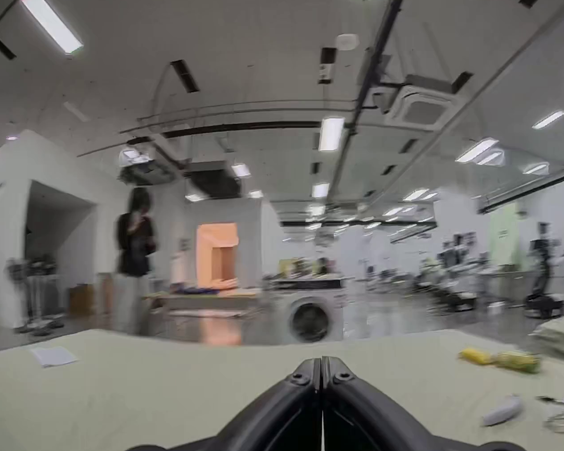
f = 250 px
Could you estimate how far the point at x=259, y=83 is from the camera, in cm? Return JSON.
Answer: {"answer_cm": 560.6}
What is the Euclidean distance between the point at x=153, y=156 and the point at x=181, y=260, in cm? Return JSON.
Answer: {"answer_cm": 294.0}
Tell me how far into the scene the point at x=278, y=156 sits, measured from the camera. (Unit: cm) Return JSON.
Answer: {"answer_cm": 923.2}
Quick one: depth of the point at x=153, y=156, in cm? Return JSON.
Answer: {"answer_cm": 625.5}
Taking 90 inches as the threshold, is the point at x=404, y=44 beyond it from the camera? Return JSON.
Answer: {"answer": true}
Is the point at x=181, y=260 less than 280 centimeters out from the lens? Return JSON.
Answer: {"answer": false}
